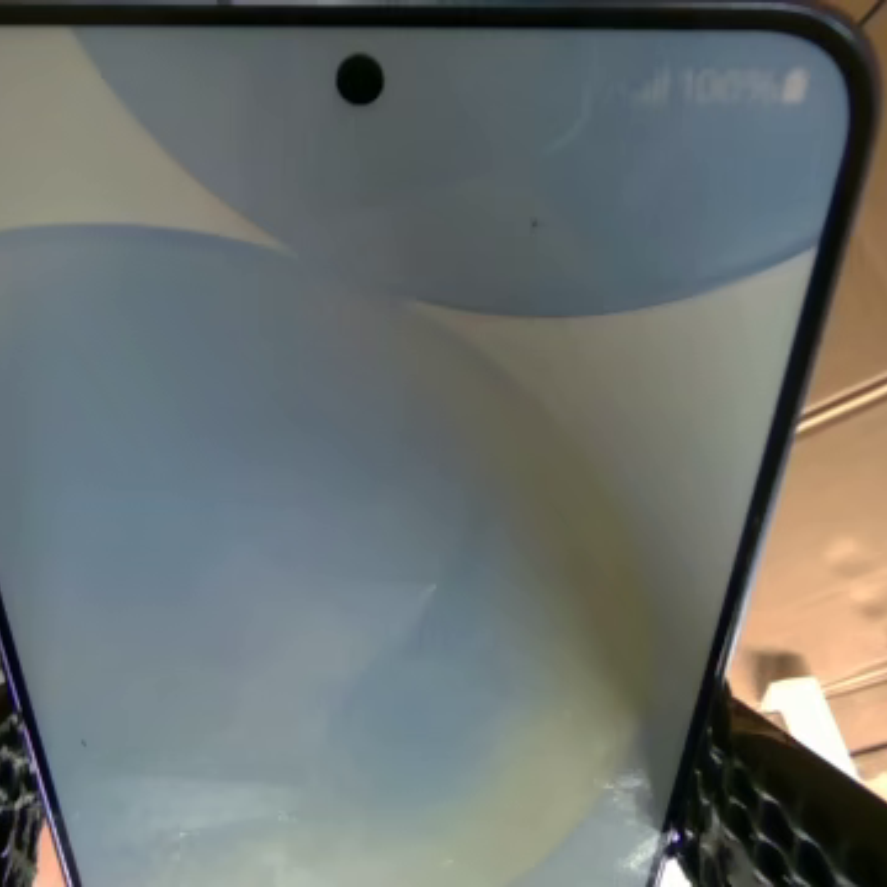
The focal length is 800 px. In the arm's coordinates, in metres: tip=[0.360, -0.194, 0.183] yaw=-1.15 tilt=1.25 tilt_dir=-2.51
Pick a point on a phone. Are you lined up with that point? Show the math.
Phone: at (363, 272)
Going straight down, the gripper lands at: (371, 728)
Error right in the image ≈ 0.026 m
Error up in the image ≈ 0.028 m
Image right, in the arm's axes = (cos(yaw), sin(yaw)) = (cos(-1.15), sin(-1.15)) = (0.408, -0.913)
Image up, in the arm's axes = (-sin(yaw), cos(yaw)) = (0.913, 0.408)
Move = error right · image right + error up · image up = 0.026 · (0.408, -0.913) + 0.028 · (0.913, 0.408) = (0.036, -0.012) m
Goal = tip + move = (0.360, -0.194) + (0.036, -0.012) = (0.396, -0.206) m
Distance to move = √(0.036² + (-0.012)²) = 0.038 m
Lined up (within 0.02 m)? 0.038 ≥ 0.02, so no
